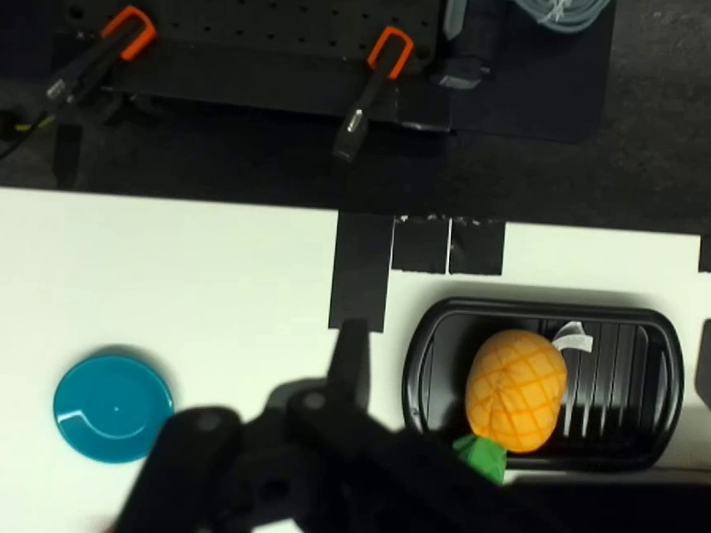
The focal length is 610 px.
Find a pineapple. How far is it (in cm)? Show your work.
Location: (515, 391)
Edges: (499, 444), (531, 332)
Span in the image = √((531 - 499)² + (444 - 332)²) = 116 px
True span ≈ 9.4 cm
Depth = focal length × true span / span in the image = 610 × 9.4 / 116 = 49.4 cm
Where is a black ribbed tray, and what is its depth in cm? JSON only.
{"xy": [669, 377], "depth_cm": 55.5}
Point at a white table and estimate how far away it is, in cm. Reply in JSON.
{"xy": [228, 287], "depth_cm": 53.8}
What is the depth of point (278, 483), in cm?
11.4
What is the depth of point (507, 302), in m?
0.53
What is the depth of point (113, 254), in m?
0.53
